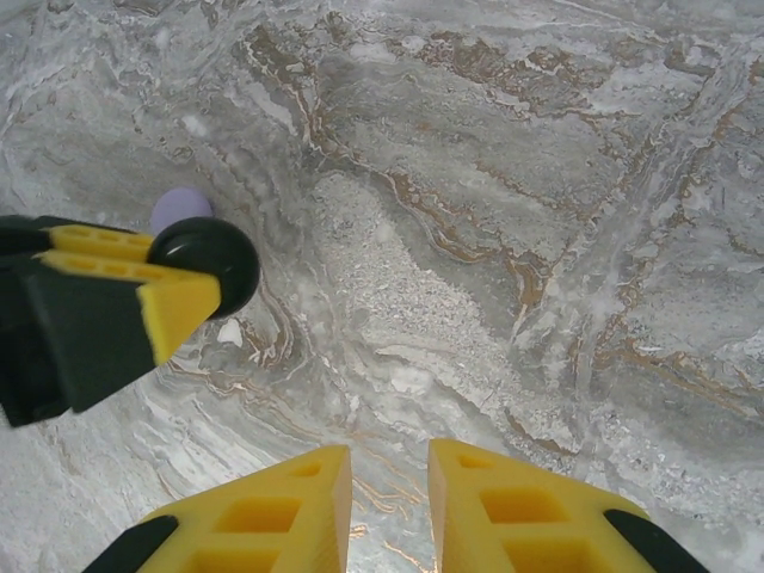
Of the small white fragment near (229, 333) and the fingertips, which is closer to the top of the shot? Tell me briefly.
The small white fragment near (229, 333) is closer to the top edge than the fingertips.
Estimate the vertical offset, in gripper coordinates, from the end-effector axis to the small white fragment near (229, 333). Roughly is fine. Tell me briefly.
The gripper should go 0.09 m down.
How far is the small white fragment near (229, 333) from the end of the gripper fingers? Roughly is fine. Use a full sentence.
The small white fragment near (229, 333) lies roughly 0.25 m from the fingertips.
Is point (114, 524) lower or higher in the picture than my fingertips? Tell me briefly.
Point (114, 524) is lower in the picture.
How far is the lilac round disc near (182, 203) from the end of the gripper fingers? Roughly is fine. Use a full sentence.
The lilac round disc near (182, 203) lies roughly 0.30 m from the fingertips.
